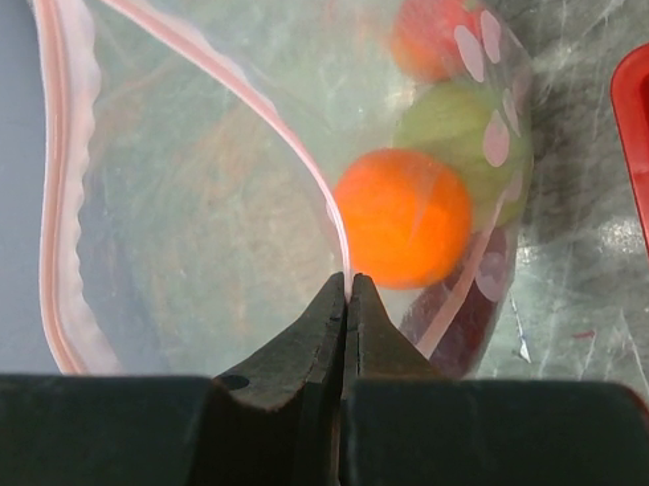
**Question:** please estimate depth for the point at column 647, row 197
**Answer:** 24.6 cm.

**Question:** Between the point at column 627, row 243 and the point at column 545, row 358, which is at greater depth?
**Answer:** The point at column 545, row 358.

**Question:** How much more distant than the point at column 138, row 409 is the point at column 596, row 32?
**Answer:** 26.8 cm.

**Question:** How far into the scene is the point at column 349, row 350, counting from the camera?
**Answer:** 9.4 cm.

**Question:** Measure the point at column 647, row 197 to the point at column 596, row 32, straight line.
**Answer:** 12.1 cm.

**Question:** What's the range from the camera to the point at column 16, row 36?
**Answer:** 69.1 cm.

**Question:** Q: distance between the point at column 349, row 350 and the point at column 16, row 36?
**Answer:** 77.3 cm.

